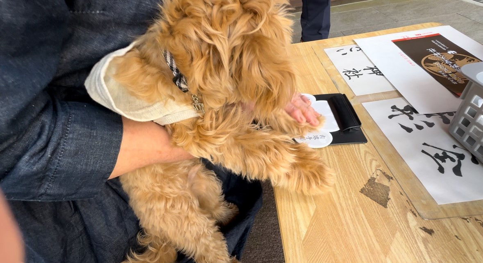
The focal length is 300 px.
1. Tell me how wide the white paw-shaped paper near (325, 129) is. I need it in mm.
Approximately 72mm.
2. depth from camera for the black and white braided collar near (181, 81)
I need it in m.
Its depth is about 0.339m.
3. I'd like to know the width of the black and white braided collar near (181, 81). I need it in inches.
roughly 0.5in
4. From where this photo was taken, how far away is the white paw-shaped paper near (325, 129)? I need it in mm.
The depth is 447mm.
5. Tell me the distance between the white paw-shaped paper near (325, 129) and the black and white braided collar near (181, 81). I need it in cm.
About 22.9cm, straight-line.
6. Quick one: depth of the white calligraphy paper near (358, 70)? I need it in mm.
Roughly 539mm from the viewpoint.
